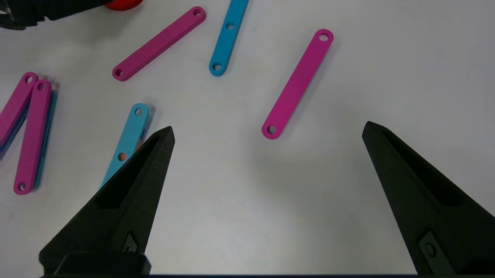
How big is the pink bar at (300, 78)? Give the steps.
Actual size ≈ 13.0 cm
Endpoints: (267, 138), (328, 30)
Apparent size = √((328 - 267)² + (138 - 30)²) = 124 px
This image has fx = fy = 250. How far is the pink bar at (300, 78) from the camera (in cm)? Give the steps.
Depth = focal length × actual size / apparent size = 250 × 13.0 / 124 = 26.2 cm
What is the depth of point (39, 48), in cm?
30.9
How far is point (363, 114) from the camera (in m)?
0.252
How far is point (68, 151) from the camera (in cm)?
27.8
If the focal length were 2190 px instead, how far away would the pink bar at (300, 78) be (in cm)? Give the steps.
Depth = focal length × actual size / apparent size = 2190 × 13.0 / 124 = 229.6 cm
